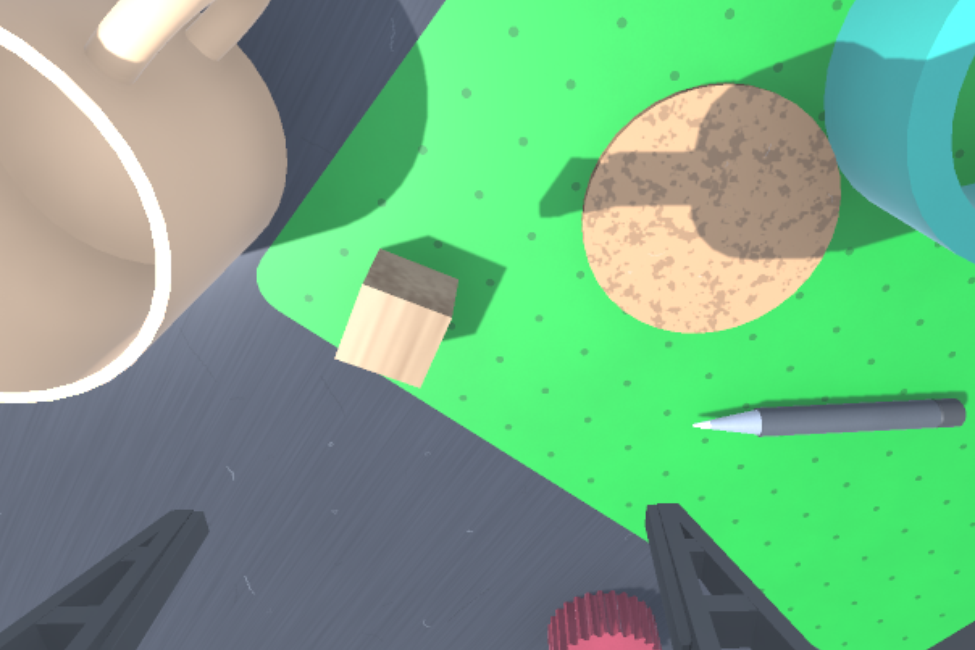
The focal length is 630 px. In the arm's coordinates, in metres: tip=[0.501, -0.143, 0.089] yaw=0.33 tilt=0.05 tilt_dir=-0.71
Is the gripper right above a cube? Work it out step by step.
Cube: pixel (399, 318)
Going straight down, the gripper lands at: (467, 262)
Gap right in the image ≈ -0.019 m
Gap up in the image ≈ -0.006 m
Image right, in the arm's axes = (cos(yaw), sin(yaw)) = (cos(0.33), sin(0.33)) = (0.946, 0.324)
Image up, in the arm's axes = (-sin(yaw), cos(yaw)) = (-0.324, 0.946)
Move = gap right * image right + gap up * image up = -0.019 * (0.946, 0.324) + (-0.006) * (-0.324, 0.946) = (-0.016, -0.012) m
New position = tip + move = (0.501, -0.143) + (-0.016, -0.012) = (0.485, -0.155) m
Distance to move = sqrt((-0.016)^2 + (-0.012)^2) = 0.02000 m
Lined up (within 0.02 m)? 0.02000 >= 0.02, so no
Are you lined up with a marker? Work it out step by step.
Marker: pixel (843, 418)
Going straight down, the gripper lands at: (467, 262)
Gap right in the image ≈ 0.145 m
Gap up in the image ≈ -0.065 m
Image right, in the arm's axes = (cos(yaw), sin(yaw)) = (cos(0.33), sin(0.33)) = (0.946, 0.324)
Image up, in the arm's axes = (-sin(yaw), cos(yaw)) = (-0.324, 0.946)
Move = gap right * image right + gap up * image up = 0.145 * (0.946, 0.324) + (-0.065) * (-0.324, 0.946) = (0.158, -0.015) m
New position = tip + move = (0.501, -0.143) + (0.158, -0.015) = (0.659, -0.158) m
Distance to move = sqrt(0.158^2 + (-0.015)^2) = 0.159 m
Lined up (within 0.02 m)? 0.159 >= 0.02, so no
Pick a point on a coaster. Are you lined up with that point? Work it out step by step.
Coaster: pixel (711, 207)
Going straight down, the gripper lands at: (467, 262)
Gap right in the image ≈ 0.083 m
Gap up in the image ≈ 0.020 m
Image right, in the arm's axes = (cos(yaw), sin(yaw)) = (cos(0.33), sin(0.33)) = (0.946, 0.324)
Image up, in the arm's axes = (-sin(yaw), cos(yaw)) = (-0.324, 0.946)
Move = gap right * image right + gap up * image up = 0.083 * (0.946, 0.324) + 0.020 * (-0.324, 0.946) = (0.072, 0.046) m
New position = tip + move = (0.501, -0.143) + (0.072, 0.046) = (0.573, -0.097) m
Distance to move = sqrt(0.072^2 + 0.046^2) = 0.085 m
Lined up (within 0.02 m)? 0.085 >= 0.02, so no
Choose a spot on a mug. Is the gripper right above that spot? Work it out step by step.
Mug: pixel (33, 187)
Going straight down, the gripper lands at: (467, 262)
Gap right in the image ≈ -0.134 m
Gap up in the image ≈ 0.030 m
Image right, in the arm's axes = (cos(yaw), sin(yaw)) = (cos(0.33), sin(0.33)) = (0.946, 0.324)
Image up, in the arm's axes = (-sin(yaw), cos(yaw)) = (-0.324, 0.946)
Move = gap right * image right + gap up * image up = -0.134 * (0.946, 0.324) + 0.030 * (-0.324, 0.946) = (-0.136, -0.015) m
New position = tip + move = (0.501, -0.143) + (-0.136, -0.015) = (0.365, -0.158) m
Distance to move = sqrt((-0.136)^2 + (-0.015)^2) = 0.137 m
Lined up (within 0.02 m)? 0.137 >= 0.02, so no
